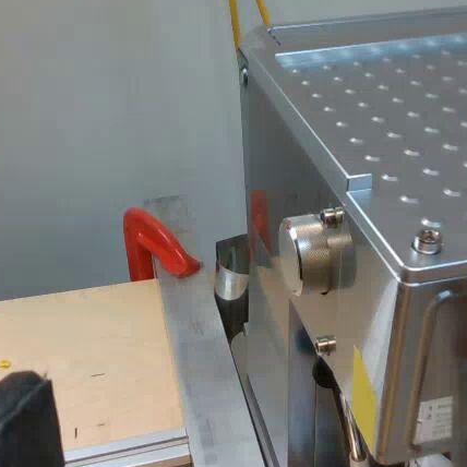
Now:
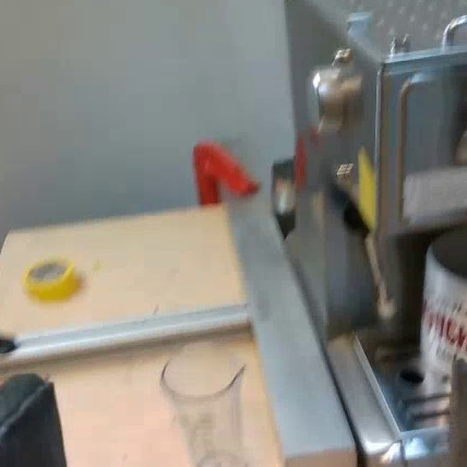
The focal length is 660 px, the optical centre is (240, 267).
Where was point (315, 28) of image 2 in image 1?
[286, 155]
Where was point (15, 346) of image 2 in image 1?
out of view
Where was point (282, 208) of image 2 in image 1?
[227, 296]
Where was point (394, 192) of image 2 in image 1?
[405, 416]
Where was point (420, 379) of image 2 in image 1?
out of view
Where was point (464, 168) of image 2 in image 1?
out of view
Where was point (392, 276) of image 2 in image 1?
hidden
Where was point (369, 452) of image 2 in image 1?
out of view
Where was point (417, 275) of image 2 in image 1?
hidden
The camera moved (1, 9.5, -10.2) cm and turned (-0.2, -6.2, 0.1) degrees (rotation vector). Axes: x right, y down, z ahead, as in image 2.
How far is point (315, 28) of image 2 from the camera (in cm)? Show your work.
Match in image 1: (286, 155)
Lens distortion: small
With the camera's turn undone = (286, 155) rotated by (0.2, 6.2, -0.1) degrees = (358, 151)
Shift in y = 151 - 28 = 123 px
Pixels from centre = 151 - 267 = -116 px
Depth = (focal length * move down - pixels from centre * move ahead) / shift = (660 * 9.5 - (-116) * (-10.2)) / 123 = (6270 - 1183.2) / 123 = 5086.8 / 123 = 41.4 cm
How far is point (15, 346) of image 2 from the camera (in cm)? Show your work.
Match in image 1: out of view, so can't triangulate
Depth ~ 62.2 cm
